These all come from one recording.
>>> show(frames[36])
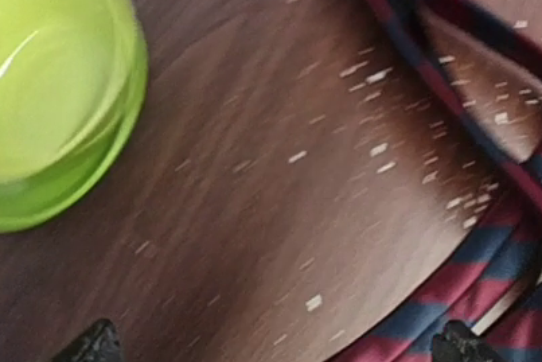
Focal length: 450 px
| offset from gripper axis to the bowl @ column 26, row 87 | left 0.138 m, up 0.008 m |
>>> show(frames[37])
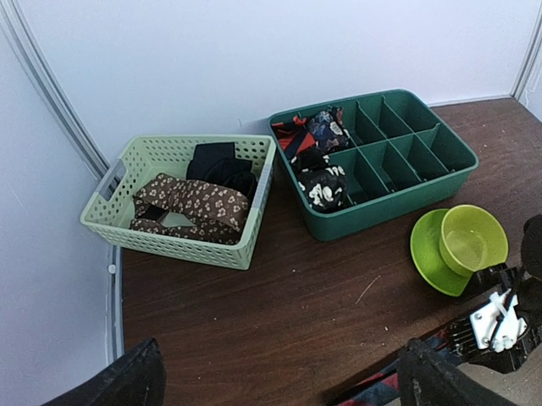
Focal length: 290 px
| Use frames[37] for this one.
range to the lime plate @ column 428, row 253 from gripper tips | 0.365 m |
